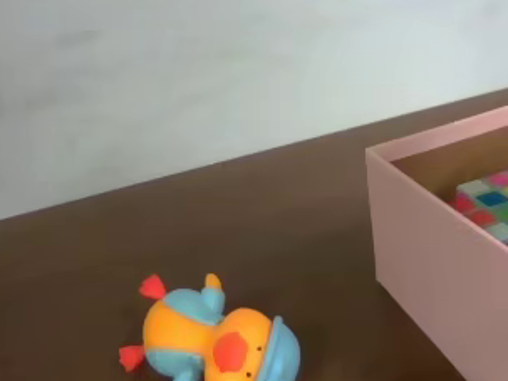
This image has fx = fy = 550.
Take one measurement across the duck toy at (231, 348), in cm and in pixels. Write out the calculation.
Real size ≈ 9.7 cm
Edge pixels: (145, 320), (298, 371)
Apparent size = √((298 - 145)² + (371 - 320)²) = 161 px
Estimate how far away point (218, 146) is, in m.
0.623
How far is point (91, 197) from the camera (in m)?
0.621
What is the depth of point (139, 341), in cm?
38.4
